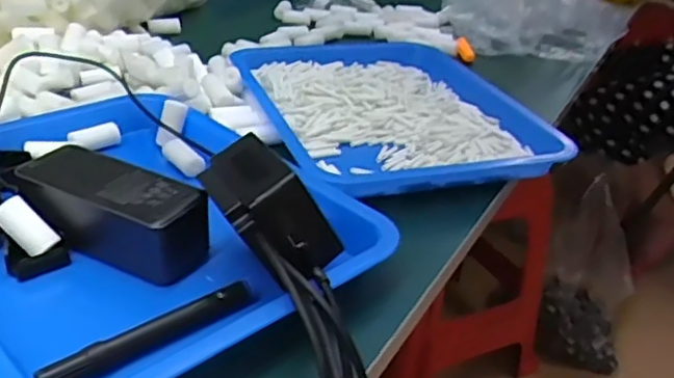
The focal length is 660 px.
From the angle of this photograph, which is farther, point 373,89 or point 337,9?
point 337,9

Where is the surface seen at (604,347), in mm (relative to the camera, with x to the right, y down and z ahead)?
(608, 360, 1504)

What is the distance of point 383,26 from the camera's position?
36.84 inches

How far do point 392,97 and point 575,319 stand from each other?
0.984m

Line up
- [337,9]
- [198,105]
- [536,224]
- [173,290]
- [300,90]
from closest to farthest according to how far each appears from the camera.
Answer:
[173,290]
[198,105]
[300,90]
[337,9]
[536,224]

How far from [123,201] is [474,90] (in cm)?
43.1

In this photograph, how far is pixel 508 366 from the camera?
1452 mm

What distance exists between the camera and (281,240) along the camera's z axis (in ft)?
1.306

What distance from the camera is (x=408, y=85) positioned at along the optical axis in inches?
28.80

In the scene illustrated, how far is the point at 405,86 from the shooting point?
729mm

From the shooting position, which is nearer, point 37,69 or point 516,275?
point 37,69

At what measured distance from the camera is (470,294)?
167.2 cm

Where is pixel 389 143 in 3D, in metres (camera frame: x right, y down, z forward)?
(0.050, -0.043, 0.627)

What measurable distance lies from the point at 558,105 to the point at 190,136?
0.466 meters

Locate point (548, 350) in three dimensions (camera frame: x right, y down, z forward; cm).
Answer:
(47.7, 36.4, 149.2)

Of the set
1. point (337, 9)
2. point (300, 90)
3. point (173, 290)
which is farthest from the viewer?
point (337, 9)

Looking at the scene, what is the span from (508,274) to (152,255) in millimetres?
1211

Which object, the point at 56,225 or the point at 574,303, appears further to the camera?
the point at 574,303

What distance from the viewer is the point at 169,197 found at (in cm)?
42.9

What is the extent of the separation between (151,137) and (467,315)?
1.259 m

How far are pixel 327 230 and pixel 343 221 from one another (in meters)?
0.063

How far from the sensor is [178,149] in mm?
557

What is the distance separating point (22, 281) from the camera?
42.2cm
